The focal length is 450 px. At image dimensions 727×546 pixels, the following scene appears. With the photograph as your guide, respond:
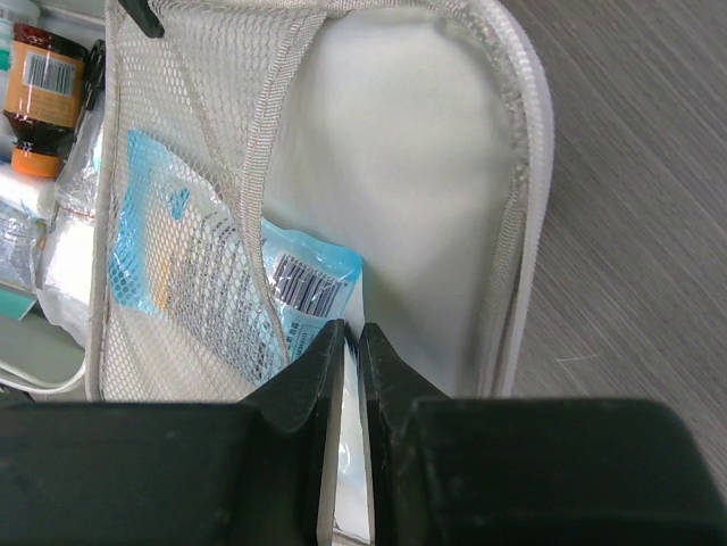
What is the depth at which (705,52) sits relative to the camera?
26.8 cm

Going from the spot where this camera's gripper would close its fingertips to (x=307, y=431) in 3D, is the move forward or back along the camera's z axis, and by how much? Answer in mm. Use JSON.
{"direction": "back", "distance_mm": 84}

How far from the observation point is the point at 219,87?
0.539 feet

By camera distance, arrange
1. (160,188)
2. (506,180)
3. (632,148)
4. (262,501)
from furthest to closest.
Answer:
1. (632,148)
2. (160,188)
3. (506,180)
4. (262,501)

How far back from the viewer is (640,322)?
29.1cm

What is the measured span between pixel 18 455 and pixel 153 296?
20.4 centimetres

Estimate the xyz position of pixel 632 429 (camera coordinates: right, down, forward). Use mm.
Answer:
(21, 12, 34)

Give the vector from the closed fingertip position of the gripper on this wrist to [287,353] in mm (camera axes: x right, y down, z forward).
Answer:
(-24, 10, 18)

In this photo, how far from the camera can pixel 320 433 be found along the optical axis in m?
0.082

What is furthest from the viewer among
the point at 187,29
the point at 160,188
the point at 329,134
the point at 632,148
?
the point at 632,148

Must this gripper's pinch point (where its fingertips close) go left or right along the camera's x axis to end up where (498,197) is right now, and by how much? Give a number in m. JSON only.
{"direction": "right", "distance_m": 0.041}

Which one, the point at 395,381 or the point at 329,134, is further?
the point at 329,134

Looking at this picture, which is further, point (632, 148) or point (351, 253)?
point (632, 148)

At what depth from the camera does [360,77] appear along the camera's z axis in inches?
5.04

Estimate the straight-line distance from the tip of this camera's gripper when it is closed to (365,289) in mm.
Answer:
16

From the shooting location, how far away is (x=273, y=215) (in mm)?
171

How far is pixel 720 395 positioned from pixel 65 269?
1.546 ft

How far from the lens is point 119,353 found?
9.70 inches

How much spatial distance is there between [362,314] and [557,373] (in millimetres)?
215

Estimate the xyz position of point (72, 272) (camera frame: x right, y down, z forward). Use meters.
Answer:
(-0.218, -0.004, 0.337)

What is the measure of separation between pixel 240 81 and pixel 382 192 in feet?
0.221

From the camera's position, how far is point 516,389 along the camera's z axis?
31.3 cm

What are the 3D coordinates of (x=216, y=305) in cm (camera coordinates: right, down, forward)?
(-6.1, 1.2, 19.3)

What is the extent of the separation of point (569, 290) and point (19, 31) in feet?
1.363

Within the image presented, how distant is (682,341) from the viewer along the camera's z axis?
0.288 meters

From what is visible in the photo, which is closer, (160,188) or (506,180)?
(506,180)

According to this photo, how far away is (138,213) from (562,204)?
0.837 feet
